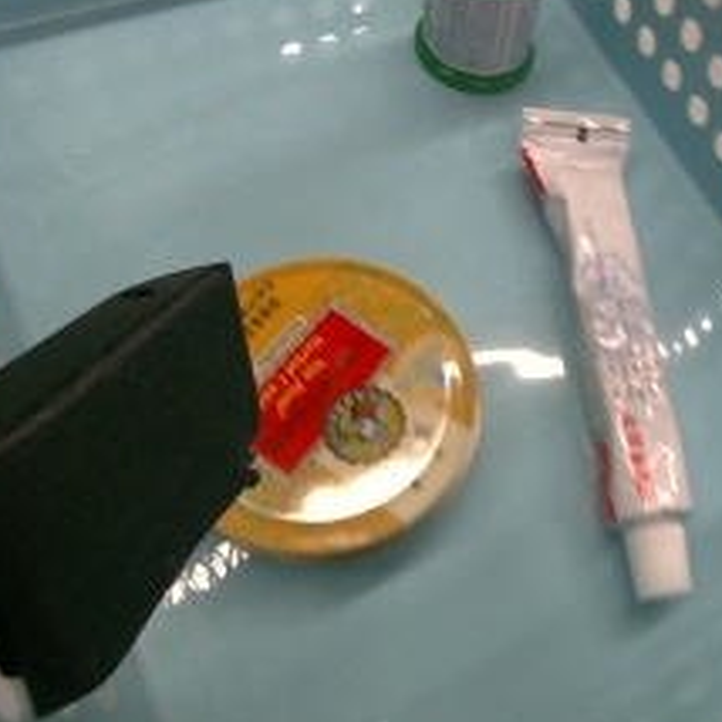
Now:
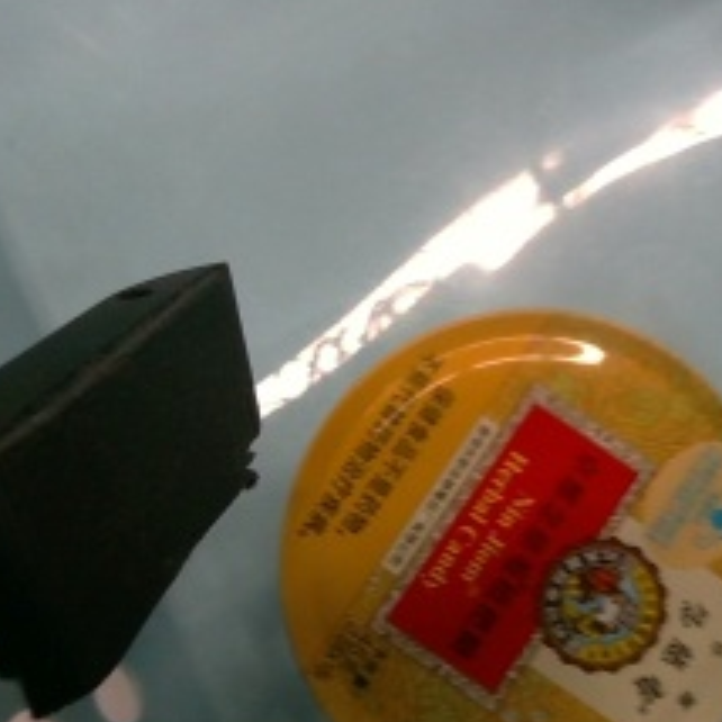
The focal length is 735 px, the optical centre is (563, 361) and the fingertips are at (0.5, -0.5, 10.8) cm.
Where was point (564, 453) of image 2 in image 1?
[346, 337]
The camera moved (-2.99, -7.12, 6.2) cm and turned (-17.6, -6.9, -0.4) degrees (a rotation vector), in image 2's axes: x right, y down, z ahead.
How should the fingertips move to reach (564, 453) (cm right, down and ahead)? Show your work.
Match in image 1: (346, 337)
Lens distortion: small
With the camera's turn undone = (346, 337) rotated by (17.6, 6.9, 0.4) degrees = (431, 104)
Parallax in y = 104 − 453 = -349 px
Pixels from centre = 104 − 361 = -257 px
Depth = (focal length × move down − pixels from centre × move ahead) / parallax = (735 × (-7.12) − (-257) × 6.2) / (-349) = (-5233.2 − (-1593.4)) / (-349) = -3639.8 / (-349) = 10.4 cm
Right of the camera = (x − centre x) × depth / focal length = (564 − 563) × 10.4 / 735 = 0.0 cm
Down from the camera = (y − centre y) × depth / focal length = (453 − 361) × 10.4 / 735 = 1.3 cm
Offset = (right, down, depth) − fingertips = (0.0, 1.3, 10.4) − (0.5, -0.5, 10.8) = (-0.5, 1.8, -0.4) cm
Between the fingers? maybe
